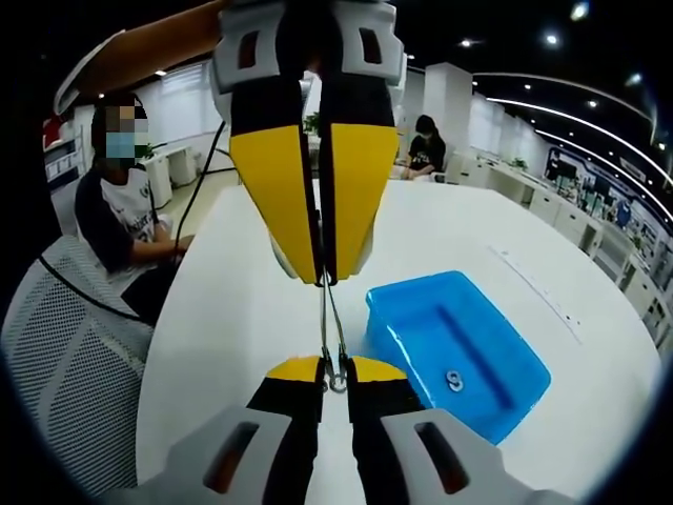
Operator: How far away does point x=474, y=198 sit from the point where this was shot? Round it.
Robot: I'd estimate 69 cm.
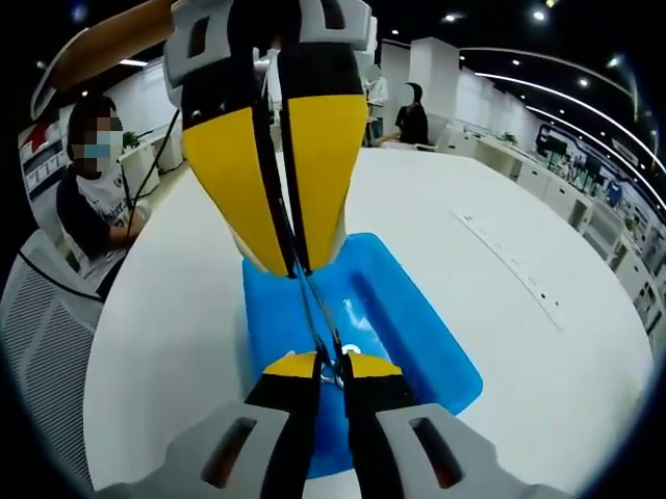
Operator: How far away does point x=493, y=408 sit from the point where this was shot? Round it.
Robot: I'd estimate 11 cm.
